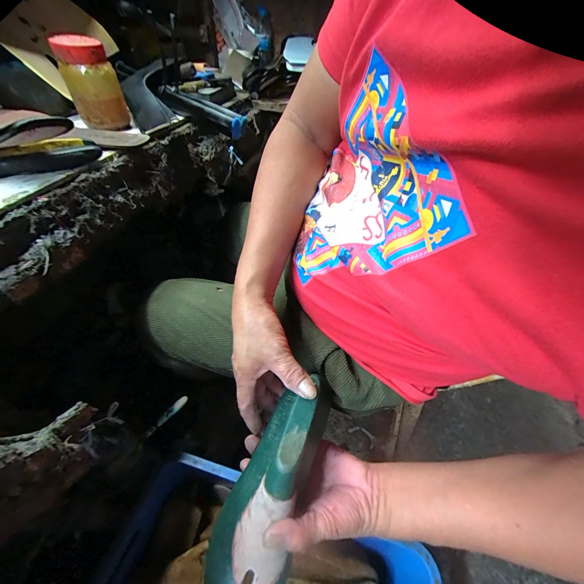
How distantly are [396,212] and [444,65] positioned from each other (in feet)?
0.301

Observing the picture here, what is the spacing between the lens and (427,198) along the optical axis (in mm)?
191

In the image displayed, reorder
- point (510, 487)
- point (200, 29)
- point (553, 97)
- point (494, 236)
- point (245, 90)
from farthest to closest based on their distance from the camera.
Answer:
point (200, 29)
point (245, 90)
point (510, 487)
point (494, 236)
point (553, 97)

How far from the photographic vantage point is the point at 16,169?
1.073 feet

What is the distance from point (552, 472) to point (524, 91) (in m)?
0.312

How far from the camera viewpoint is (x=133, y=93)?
0.484 metres

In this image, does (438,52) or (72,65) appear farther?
(72,65)

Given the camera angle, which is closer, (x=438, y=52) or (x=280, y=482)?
(x=438, y=52)

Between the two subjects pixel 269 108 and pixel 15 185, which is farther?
pixel 269 108

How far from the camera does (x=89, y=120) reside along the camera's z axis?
448mm

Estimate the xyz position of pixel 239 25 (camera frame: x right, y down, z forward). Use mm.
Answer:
(-171, -869, 874)

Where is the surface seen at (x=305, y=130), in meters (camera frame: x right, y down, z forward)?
(0.016, -0.197, 0.325)

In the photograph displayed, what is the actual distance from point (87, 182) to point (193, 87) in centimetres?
37.7

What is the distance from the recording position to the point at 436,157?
17.9 cm

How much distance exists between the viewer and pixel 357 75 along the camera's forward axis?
22.5 cm

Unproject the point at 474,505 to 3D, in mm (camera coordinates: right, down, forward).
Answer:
(172, 201, 253)

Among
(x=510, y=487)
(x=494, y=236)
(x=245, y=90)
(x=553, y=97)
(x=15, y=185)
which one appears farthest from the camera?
(x=245, y=90)

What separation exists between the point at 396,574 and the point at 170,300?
0.659m

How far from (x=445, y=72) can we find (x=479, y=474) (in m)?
0.346

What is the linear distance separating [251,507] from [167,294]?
0.310 m

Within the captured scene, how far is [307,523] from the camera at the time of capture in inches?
10.38

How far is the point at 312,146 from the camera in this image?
0.335 metres

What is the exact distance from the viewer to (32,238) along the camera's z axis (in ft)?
0.969
